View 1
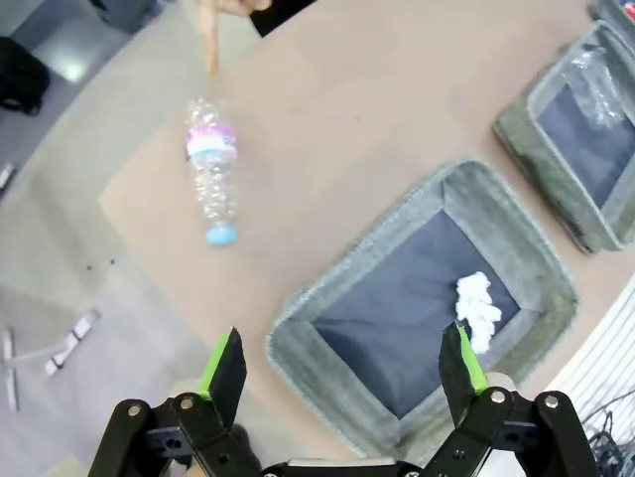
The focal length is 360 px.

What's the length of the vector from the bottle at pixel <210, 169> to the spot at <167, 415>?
12.5in
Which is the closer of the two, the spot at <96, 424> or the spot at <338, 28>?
the spot at <338, 28>
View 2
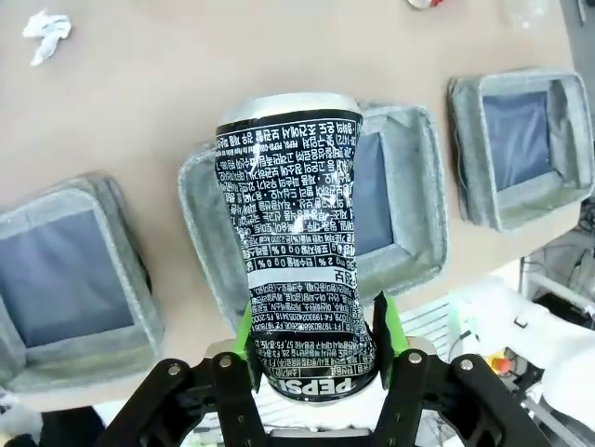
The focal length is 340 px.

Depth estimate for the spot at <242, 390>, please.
3.6in
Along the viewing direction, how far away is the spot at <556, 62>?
18.4in
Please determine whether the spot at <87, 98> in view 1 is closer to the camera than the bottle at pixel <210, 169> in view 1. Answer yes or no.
no
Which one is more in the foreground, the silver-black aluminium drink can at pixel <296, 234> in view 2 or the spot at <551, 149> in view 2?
the silver-black aluminium drink can at pixel <296, 234> in view 2
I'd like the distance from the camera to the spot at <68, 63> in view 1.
53.4in
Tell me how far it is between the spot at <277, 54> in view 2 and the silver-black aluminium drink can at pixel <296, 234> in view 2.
13.0in
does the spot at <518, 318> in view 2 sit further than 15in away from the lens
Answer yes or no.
yes
